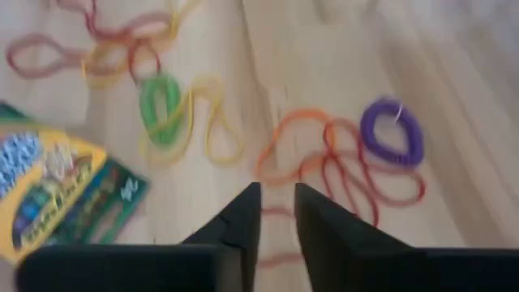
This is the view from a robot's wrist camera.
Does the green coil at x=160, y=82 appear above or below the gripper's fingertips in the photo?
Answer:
above
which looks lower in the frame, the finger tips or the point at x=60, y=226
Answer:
the point at x=60, y=226
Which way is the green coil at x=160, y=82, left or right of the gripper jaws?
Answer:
left
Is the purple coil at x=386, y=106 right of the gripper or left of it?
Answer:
right
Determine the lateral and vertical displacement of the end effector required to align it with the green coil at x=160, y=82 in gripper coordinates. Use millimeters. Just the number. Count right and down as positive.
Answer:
-90, -30
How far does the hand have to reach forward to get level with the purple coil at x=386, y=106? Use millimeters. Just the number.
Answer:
113
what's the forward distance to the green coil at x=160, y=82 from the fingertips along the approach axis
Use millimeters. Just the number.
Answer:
124
